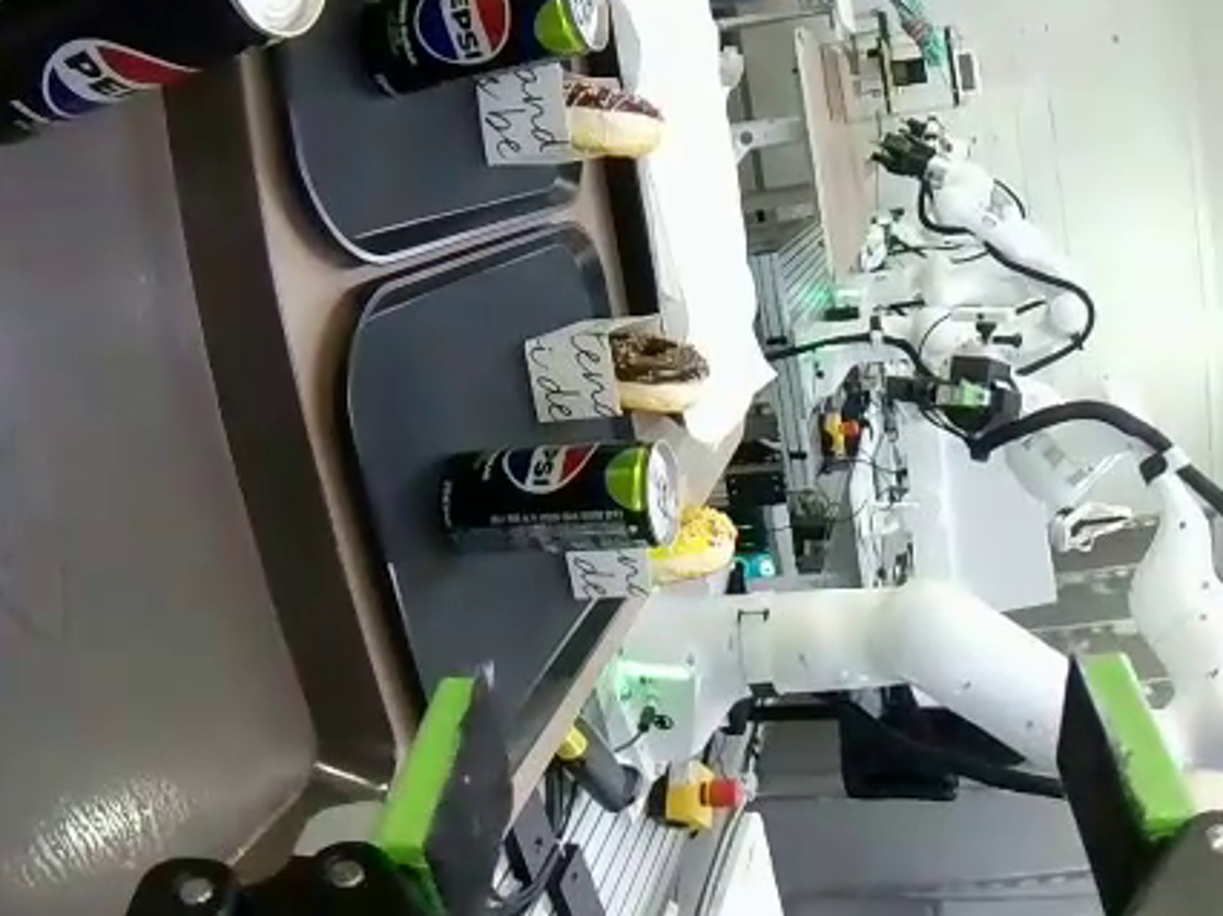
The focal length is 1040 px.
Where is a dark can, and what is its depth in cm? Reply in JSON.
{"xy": [592, 495], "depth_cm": 46.0}
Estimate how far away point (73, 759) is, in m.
0.248
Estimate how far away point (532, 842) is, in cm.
80.6
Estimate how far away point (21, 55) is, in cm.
20.5
